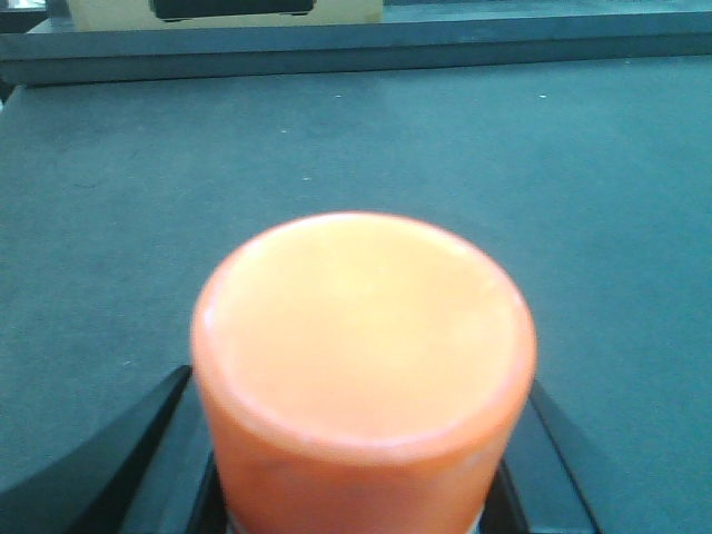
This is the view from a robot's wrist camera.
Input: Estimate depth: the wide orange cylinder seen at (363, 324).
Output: Approx. 0.08 meters
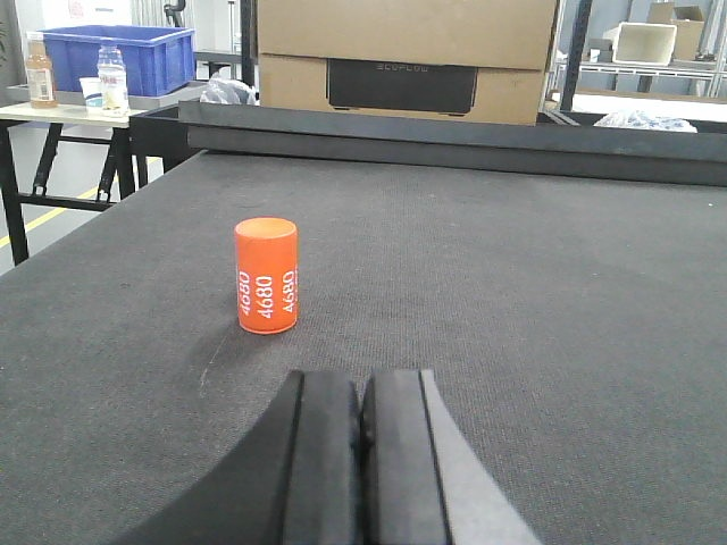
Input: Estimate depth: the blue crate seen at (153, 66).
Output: Approx. 1.46 meters
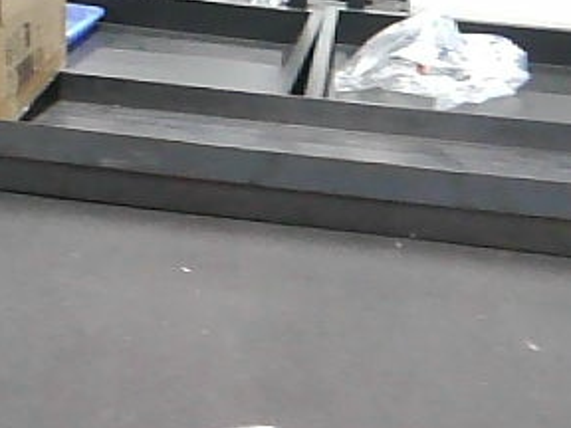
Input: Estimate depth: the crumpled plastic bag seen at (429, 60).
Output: Approx. 1.57 meters
